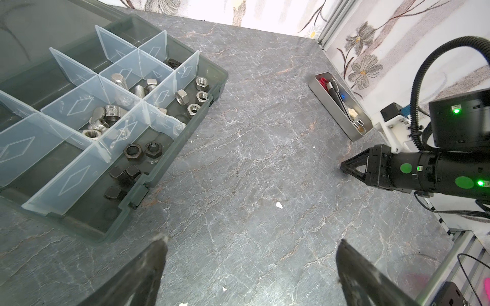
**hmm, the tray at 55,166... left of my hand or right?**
Left.

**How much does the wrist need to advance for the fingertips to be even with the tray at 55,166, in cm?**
12.1 centimetres.

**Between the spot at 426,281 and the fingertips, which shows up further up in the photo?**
The fingertips.

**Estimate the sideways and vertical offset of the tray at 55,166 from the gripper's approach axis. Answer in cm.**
Left 23.8 centimetres / down 2.2 centimetres.

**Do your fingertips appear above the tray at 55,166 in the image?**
No.

